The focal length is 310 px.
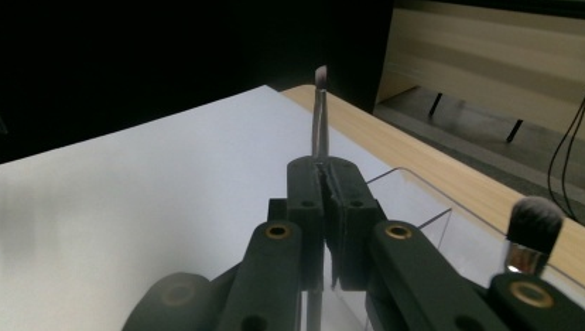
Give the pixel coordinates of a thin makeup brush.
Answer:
(321, 115)

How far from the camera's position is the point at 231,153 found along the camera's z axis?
418mm

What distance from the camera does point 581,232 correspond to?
0.304 metres

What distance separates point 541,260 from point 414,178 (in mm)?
79

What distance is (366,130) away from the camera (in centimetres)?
48.1

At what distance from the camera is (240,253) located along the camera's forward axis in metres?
0.285

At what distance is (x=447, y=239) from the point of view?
196 millimetres

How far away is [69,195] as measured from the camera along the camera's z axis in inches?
14.52

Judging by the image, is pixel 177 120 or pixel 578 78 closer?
pixel 177 120

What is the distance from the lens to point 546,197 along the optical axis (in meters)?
1.224

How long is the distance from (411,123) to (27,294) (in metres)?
1.769

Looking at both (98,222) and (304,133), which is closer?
(98,222)

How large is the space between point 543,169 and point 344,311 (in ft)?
5.088

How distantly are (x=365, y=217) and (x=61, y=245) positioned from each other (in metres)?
0.350

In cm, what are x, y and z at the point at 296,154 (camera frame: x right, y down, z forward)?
(0.5, -1.4, 40.3)

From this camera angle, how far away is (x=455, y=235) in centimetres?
19.0

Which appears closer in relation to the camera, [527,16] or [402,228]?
[402,228]

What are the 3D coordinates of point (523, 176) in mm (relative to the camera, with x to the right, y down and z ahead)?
(1010, 46, 1333)
